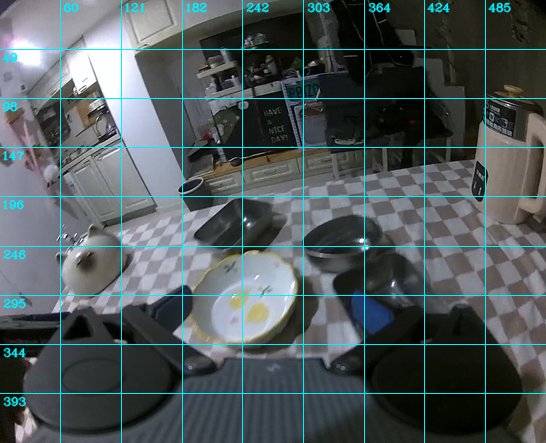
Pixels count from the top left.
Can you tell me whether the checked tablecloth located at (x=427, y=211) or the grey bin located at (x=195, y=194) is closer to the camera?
checked tablecloth
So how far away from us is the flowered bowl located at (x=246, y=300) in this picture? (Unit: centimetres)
35
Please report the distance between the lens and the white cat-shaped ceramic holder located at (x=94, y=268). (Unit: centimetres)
43
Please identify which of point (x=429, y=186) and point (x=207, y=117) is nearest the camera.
point (x=429, y=186)
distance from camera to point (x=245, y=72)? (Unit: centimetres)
168
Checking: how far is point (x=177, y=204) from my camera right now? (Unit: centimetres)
229
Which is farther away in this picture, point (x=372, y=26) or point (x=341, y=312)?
point (x=372, y=26)
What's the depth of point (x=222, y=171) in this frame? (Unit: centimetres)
208
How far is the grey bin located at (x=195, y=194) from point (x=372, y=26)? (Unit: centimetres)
187
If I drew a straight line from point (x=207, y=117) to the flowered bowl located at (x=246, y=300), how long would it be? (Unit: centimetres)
228
